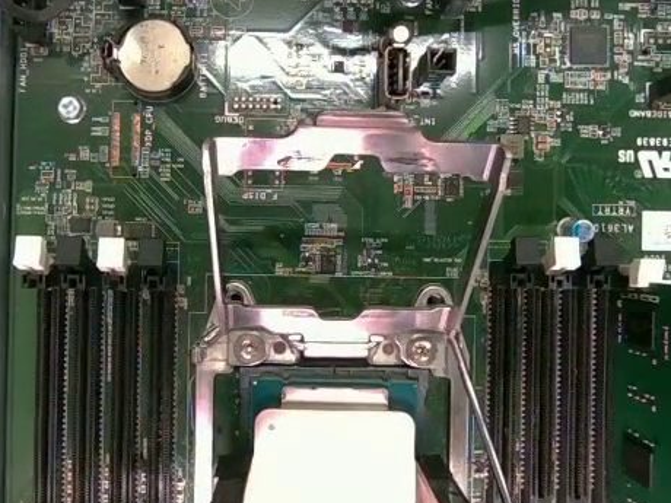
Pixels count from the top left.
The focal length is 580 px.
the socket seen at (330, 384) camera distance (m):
0.158
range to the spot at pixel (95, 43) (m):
0.156
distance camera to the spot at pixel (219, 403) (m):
0.158
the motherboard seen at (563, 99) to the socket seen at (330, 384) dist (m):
0.104
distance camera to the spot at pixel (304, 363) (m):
0.159
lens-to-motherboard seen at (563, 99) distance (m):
0.168
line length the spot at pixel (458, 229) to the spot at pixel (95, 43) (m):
0.115
